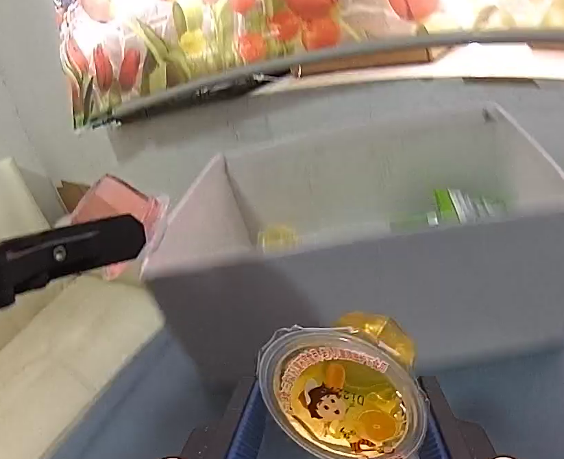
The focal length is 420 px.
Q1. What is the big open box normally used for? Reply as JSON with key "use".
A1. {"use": "holding or storing items"}

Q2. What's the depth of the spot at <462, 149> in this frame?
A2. 38.5 centimetres

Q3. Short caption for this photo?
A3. Gripper holding a jelly cup near a box

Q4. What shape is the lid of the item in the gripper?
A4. Round

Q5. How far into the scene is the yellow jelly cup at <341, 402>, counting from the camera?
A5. 9.9 centimetres

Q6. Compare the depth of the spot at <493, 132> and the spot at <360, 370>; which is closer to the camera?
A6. The spot at <360, 370>

